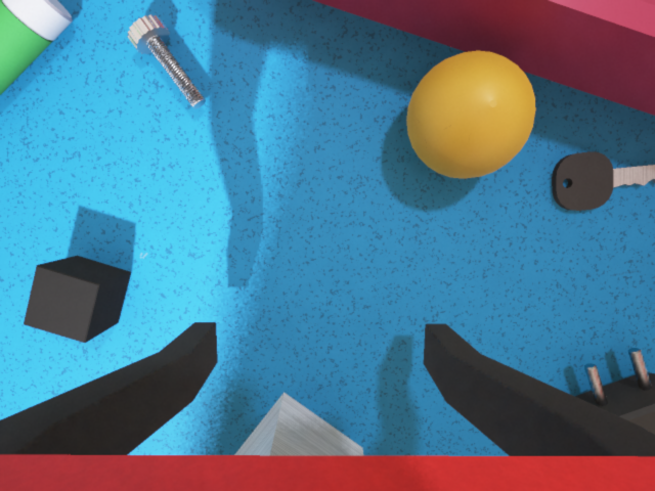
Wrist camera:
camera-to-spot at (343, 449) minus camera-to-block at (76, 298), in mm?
Depth difference is 22 mm.
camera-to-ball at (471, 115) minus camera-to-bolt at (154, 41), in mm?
Depth difference is -27 mm.
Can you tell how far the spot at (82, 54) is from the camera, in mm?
Depth: 155 mm.
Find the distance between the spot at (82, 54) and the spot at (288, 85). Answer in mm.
The distance is about 84 mm.
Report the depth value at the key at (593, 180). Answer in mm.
It's about 158 mm away.
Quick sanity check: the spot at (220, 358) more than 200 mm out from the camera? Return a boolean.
False
